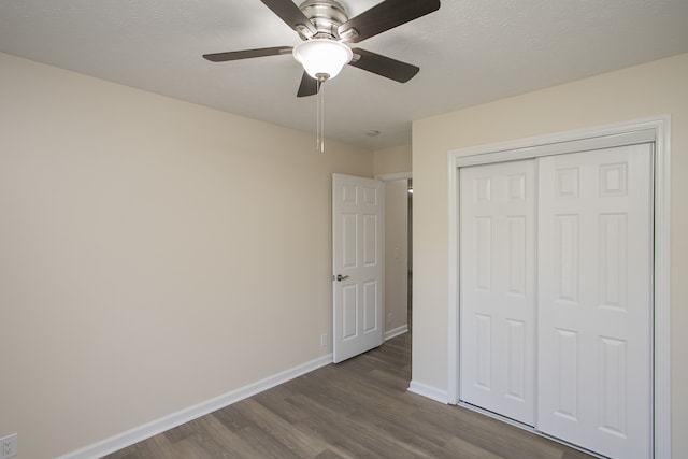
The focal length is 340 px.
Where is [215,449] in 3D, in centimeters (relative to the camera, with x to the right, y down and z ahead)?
(-88, 150, 231)

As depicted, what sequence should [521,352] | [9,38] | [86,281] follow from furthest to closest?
1. [521,352]
2. [86,281]
3. [9,38]

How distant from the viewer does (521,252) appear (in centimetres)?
260

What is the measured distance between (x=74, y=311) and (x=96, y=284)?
19cm

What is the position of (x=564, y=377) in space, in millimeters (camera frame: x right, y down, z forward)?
(1551, 1042, 2377)

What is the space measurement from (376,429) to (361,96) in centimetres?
249

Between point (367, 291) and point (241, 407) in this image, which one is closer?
point (241, 407)

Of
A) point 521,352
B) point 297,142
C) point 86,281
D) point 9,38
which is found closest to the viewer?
point 9,38

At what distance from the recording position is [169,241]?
2582 mm

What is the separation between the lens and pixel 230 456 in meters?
2.25

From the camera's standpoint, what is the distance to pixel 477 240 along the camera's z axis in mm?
2820

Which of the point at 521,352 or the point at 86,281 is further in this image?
the point at 521,352

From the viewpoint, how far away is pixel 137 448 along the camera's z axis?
232cm

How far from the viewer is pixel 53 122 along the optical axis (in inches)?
81.9

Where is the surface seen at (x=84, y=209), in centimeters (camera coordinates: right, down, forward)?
(-168, -13, 220)

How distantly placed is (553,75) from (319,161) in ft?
7.30

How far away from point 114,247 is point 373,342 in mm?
2936

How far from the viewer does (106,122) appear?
2291 mm

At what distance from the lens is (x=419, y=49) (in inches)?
73.8

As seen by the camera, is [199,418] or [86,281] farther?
[199,418]

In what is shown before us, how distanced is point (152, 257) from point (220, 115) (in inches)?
50.8

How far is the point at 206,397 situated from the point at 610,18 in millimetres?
3560

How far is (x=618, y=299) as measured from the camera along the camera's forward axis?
217 centimetres
